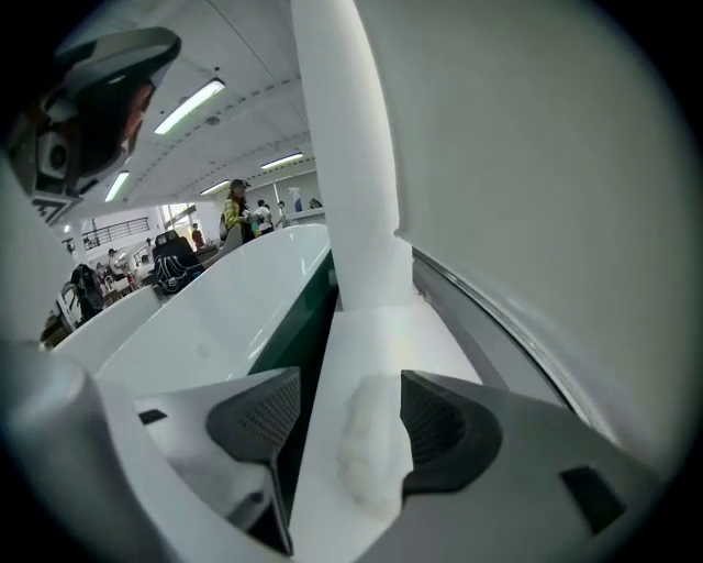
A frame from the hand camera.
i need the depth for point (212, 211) About 4.265 metres.
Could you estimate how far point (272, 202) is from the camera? About 5.095 metres.
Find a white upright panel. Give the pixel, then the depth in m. (334, 133), 0.289 metres
